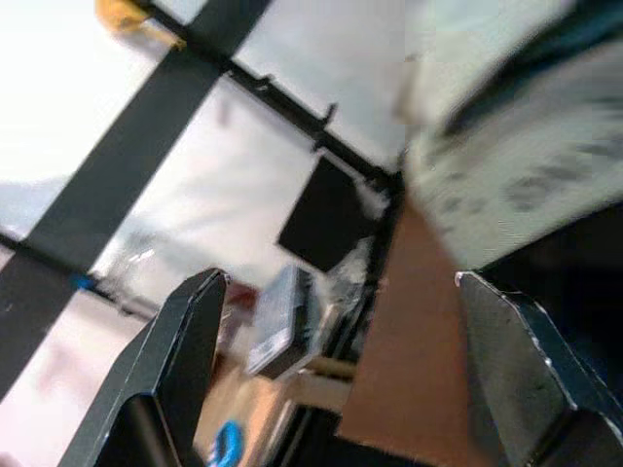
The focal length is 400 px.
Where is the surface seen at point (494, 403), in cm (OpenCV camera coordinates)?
(4.1, 3.9, 9.0)

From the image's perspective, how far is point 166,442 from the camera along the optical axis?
0.070 m

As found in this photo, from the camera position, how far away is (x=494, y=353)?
0.092 metres

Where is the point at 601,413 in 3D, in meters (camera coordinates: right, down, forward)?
(0.045, 0.029, 0.063)

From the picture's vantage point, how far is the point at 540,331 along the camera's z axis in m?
0.077

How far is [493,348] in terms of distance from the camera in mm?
92

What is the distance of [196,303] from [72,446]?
3.4 centimetres

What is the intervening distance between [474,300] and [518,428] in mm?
33

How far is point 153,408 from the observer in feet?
0.219

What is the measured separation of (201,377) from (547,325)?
7.3cm

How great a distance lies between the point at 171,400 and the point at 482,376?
0.072 m

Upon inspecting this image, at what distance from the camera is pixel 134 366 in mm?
71

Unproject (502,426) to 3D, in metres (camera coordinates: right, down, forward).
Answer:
(0.041, 0.042, 0.086)

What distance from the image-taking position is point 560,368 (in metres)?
0.070

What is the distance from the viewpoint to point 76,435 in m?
0.061

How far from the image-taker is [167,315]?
8.3cm

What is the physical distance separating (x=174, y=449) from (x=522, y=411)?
67 mm

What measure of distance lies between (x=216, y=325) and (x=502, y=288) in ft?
0.229
